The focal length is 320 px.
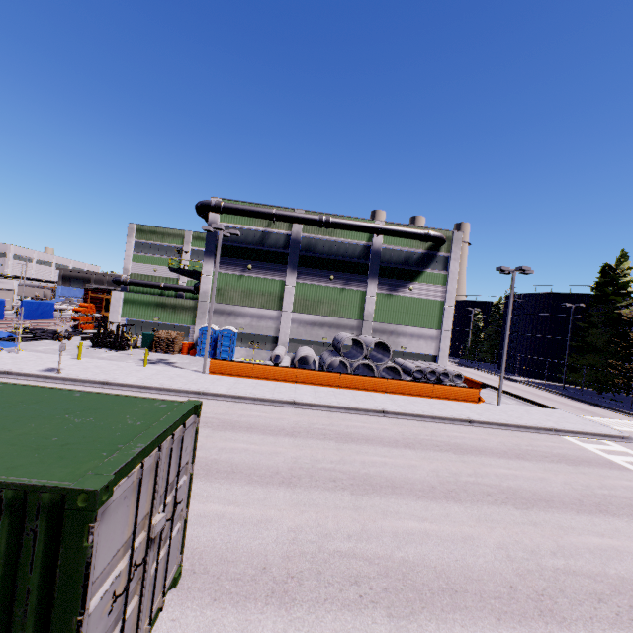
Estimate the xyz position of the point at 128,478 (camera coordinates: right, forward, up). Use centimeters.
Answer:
(-154, 259, -132)

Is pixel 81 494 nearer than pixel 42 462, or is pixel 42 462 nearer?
pixel 81 494

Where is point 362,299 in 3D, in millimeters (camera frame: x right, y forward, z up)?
(4555, 31344, 1714)

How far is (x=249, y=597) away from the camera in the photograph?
5480 millimetres

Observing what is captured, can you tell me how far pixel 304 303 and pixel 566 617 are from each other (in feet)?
87.7

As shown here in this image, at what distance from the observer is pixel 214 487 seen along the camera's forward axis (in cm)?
869

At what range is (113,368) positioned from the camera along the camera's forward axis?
65.1 ft

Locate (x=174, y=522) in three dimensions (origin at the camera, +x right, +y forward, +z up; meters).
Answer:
(-1.80, 4.02, -2.62)

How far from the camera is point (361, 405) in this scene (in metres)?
18.3

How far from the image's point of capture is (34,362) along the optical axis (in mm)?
18906

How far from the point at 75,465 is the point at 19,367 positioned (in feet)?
68.7

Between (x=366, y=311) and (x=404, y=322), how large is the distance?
4022mm

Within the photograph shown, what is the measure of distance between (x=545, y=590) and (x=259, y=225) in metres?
30.1

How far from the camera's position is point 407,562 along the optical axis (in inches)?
266

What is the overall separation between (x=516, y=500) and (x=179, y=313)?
28.8 meters

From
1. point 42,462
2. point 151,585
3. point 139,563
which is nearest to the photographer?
point 42,462

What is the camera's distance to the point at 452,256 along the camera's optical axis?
104ft

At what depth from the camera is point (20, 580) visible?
2.13 metres

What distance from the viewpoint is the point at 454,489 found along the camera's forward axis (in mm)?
10219

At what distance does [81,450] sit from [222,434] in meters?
10.4

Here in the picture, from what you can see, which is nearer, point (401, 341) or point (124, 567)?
point (124, 567)

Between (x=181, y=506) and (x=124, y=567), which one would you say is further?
(x=181, y=506)

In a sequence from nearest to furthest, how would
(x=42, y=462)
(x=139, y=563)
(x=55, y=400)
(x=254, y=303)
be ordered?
(x=42, y=462) → (x=139, y=563) → (x=55, y=400) → (x=254, y=303)
